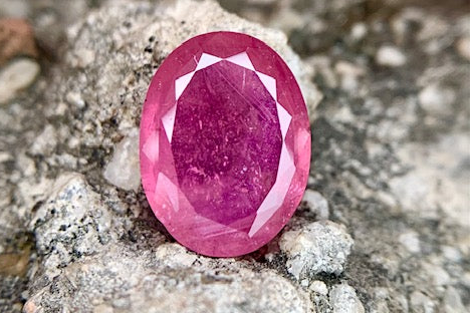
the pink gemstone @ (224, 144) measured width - 1 cm.
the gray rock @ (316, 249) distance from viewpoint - 5 cm.
